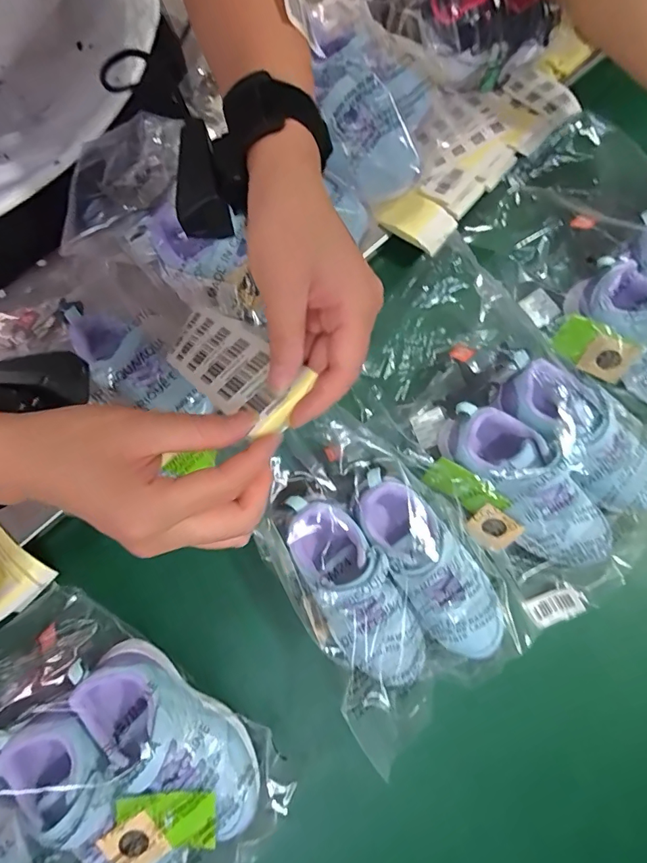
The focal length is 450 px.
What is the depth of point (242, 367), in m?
0.292
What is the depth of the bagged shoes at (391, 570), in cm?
41.0
